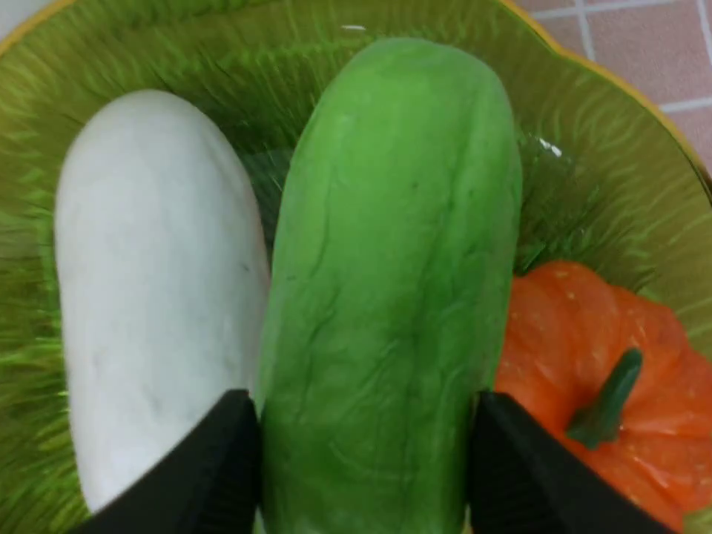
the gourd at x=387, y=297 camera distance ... 3.9 inches
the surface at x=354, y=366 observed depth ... 3.9 inches
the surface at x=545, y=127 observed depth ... 8.2 inches
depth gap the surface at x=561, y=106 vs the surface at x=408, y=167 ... 4.1 inches
